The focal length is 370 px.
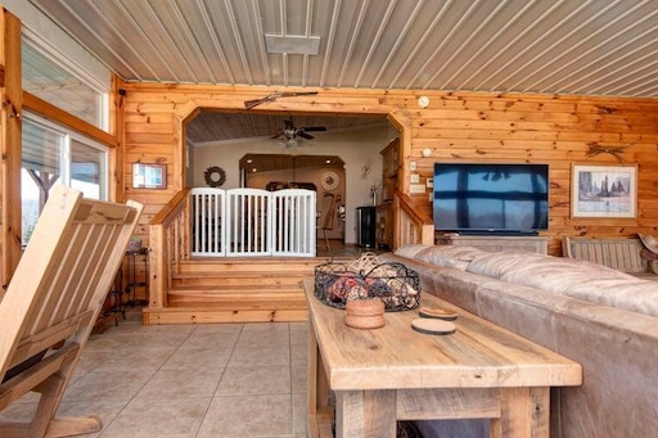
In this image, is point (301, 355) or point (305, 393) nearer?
point (305, 393)

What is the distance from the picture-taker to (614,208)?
496cm

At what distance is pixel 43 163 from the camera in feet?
10.8

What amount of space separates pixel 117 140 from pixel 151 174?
1.64 ft

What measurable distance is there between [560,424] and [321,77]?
4228 millimetres

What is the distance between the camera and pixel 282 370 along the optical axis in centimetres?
251

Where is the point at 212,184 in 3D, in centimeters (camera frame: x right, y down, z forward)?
(-291, -85, 943)

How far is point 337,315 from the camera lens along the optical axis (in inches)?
42.4

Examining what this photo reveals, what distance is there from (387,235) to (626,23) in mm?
4548

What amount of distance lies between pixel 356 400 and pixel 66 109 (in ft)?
13.3

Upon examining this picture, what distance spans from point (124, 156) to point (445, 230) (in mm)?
4030

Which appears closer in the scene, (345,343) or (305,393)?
(345,343)

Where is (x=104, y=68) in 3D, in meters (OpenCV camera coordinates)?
(-2.42, -1.62, 4.12)

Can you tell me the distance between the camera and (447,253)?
1.67 m

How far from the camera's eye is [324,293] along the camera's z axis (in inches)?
50.4

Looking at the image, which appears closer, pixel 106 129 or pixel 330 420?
pixel 330 420

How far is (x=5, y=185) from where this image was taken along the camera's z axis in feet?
8.87

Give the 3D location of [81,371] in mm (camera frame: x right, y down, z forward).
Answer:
(-1670, 1036, 2491)

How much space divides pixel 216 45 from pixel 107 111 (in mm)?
1625

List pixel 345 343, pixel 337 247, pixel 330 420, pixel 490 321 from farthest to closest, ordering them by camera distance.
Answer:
1. pixel 337 247
2. pixel 330 420
3. pixel 490 321
4. pixel 345 343

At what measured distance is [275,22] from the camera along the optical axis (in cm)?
328

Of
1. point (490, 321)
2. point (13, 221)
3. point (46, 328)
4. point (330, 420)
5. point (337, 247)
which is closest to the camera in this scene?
point (490, 321)

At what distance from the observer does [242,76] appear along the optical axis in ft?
14.4
